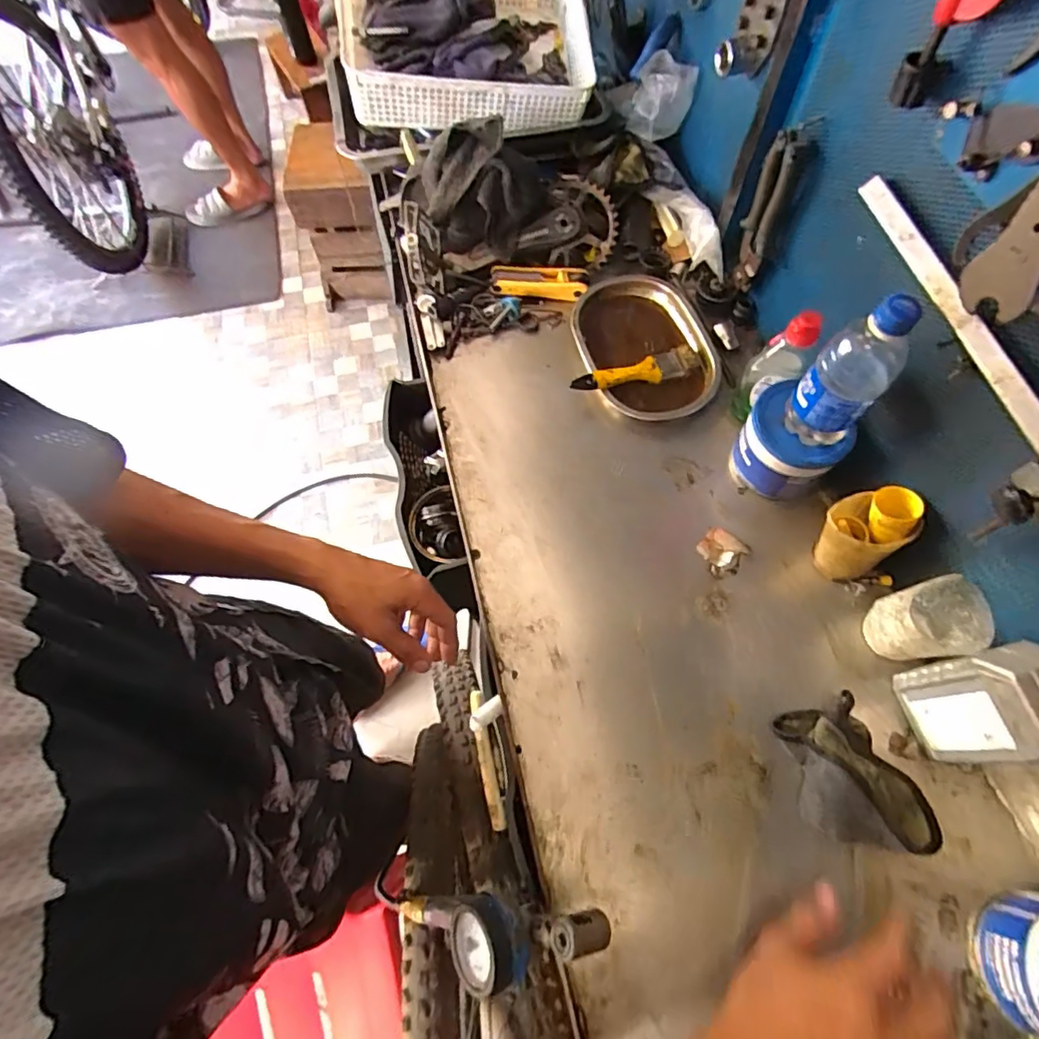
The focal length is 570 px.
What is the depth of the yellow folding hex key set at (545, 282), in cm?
76.9
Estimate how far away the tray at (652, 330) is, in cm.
72.9
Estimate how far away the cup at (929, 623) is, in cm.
54.3
